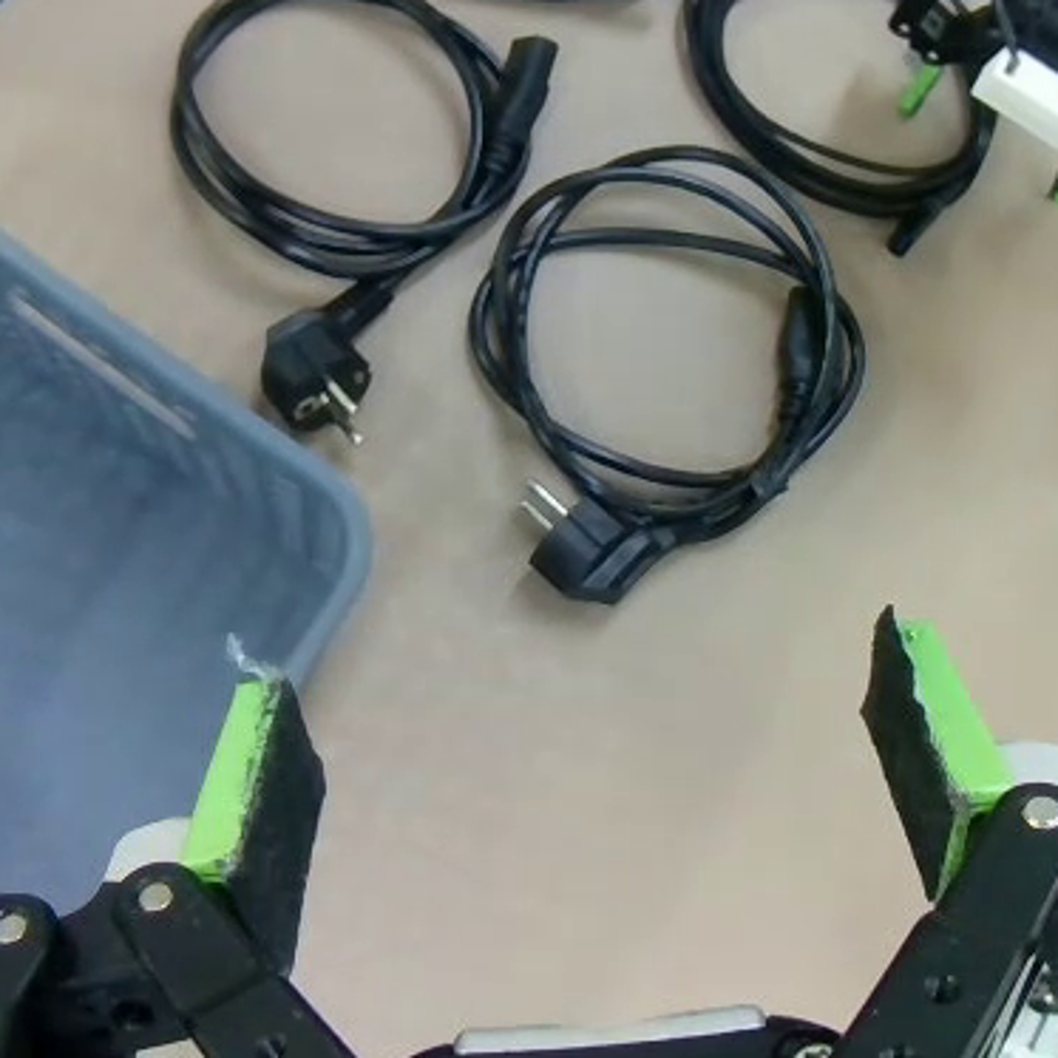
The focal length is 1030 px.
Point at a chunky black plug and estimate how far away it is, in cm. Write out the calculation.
Position in the image: (313, 370)
Opposite edges: (268, 344), (368, 365)
Size in pixels = sqrt((368 - 268)^2 + (365 - 344)^2) = 102 px
True size ≈ 3.8 cm
Depth = focal length * true size / size in pixels = 1030 * 3.8 / 102 = 38.4 cm
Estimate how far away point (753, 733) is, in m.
0.39
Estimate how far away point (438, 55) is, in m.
0.44
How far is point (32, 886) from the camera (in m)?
0.31
